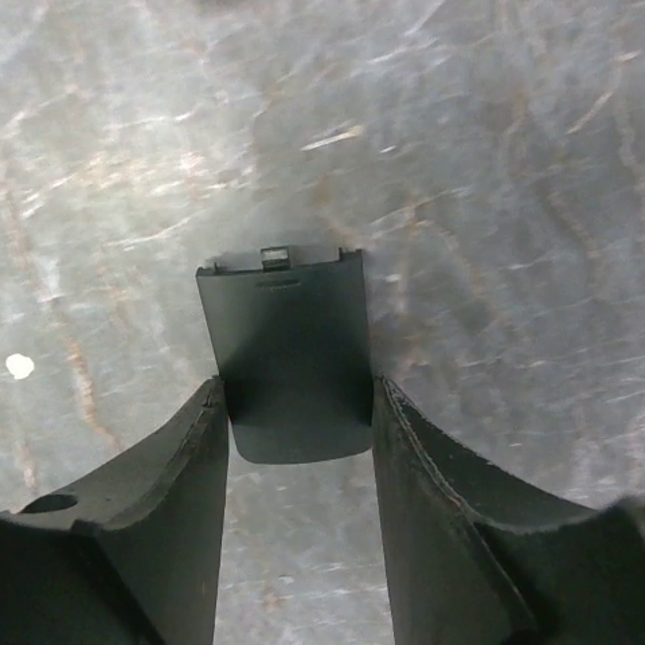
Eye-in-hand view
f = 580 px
What is the depth value of the short black cover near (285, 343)? I need it in inches. No need to be exact. Leave out the unit.
5

